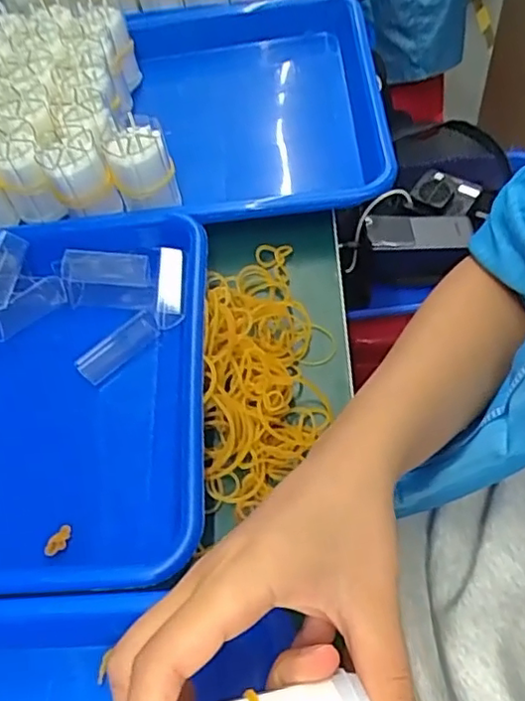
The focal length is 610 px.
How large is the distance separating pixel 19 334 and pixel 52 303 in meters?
0.029

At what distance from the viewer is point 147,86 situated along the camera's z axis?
0.584 metres

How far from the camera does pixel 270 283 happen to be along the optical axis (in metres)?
0.425

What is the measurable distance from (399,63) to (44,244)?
46.34 inches

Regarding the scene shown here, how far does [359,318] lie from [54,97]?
0.387 metres

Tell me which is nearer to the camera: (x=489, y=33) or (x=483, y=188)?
(x=483, y=188)

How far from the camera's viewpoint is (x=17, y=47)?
50.7cm

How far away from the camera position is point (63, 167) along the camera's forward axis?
42.2cm

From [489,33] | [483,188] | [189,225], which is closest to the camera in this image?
[189,225]

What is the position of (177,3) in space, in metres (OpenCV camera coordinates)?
(-0.073, -0.297, 0.580)

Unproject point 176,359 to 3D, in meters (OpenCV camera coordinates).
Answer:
(-0.054, 0.007, 0.390)

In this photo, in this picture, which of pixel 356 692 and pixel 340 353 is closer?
pixel 356 692

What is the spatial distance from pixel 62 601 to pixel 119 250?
228mm

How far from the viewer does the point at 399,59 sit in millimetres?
1384

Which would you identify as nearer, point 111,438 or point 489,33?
point 111,438

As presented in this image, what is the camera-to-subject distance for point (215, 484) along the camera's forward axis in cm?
33.4

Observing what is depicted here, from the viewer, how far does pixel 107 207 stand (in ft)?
1.465

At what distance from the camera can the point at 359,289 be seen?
74.8 centimetres

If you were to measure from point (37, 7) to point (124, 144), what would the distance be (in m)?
0.196

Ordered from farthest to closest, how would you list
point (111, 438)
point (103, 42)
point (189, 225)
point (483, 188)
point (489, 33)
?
1. point (489, 33)
2. point (483, 188)
3. point (103, 42)
4. point (189, 225)
5. point (111, 438)

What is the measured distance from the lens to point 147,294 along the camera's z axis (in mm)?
408

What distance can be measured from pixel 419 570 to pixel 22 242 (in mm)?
357

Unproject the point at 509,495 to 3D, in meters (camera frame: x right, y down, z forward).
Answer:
(0.144, 0.085, 0.345)
